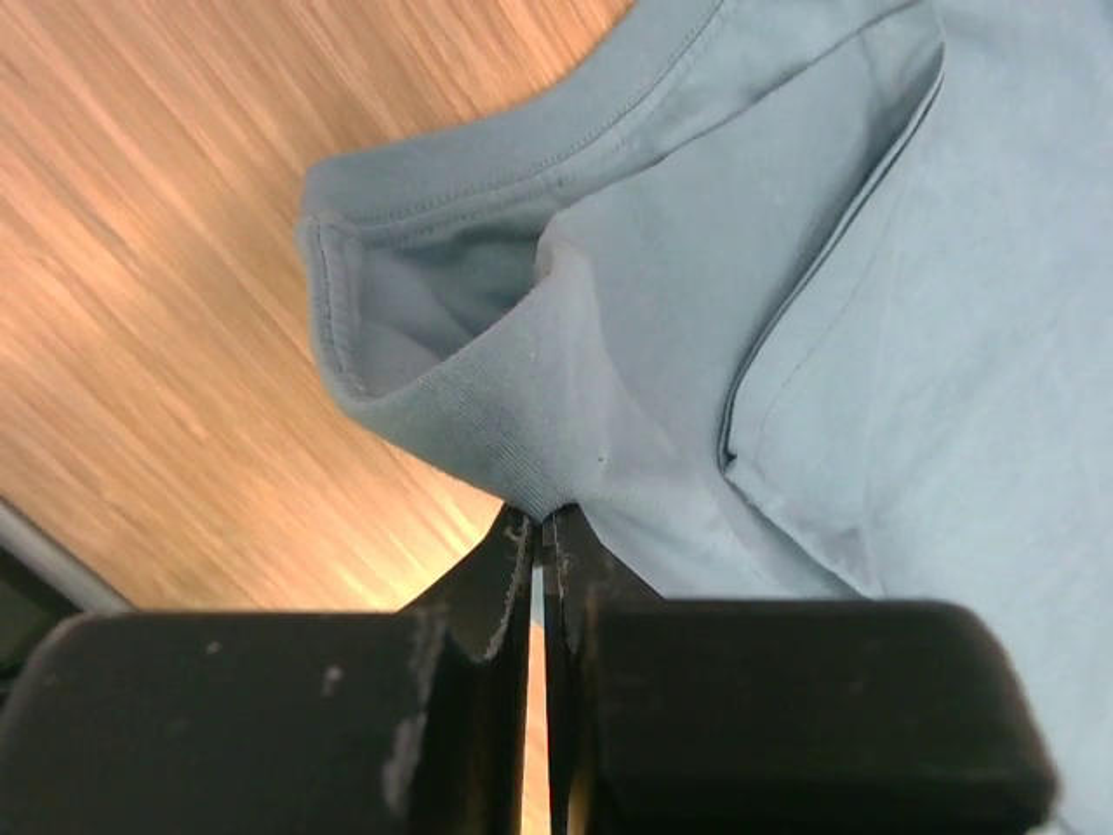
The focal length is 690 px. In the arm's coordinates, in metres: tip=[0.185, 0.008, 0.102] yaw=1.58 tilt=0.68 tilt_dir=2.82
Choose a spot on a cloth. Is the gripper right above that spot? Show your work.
Cloth: pixel (759, 296)
Where the gripper would land: (477, 411)
Error right in the picture ≈ 0.104 m
Error up in the picture ≈ 0.038 m
Picture right, in the arm's axes = (cos(yaw), sin(yaw)) = (cos(1.58), sin(1.58)) = (-0.009, 1.000)
Picture up, in the arm's axes = (-sin(yaw), cos(yaw)) = (-1.000, -0.009)
Move = error right × picture right + error up × picture up = 0.104 × (-0.009, 1.000) + 0.038 × (-1.000, -0.009) = (-0.039, 0.104) m
New position = tip + move = (0.185, 0.008) + (-0.039, 0.104) = (0.146, 0.112) m
Length of the move = √((-0.039)² + 0.104²) = 0.111 m
Lined up (within 0.02 m)? 0.111 ≥ 0.02, so no
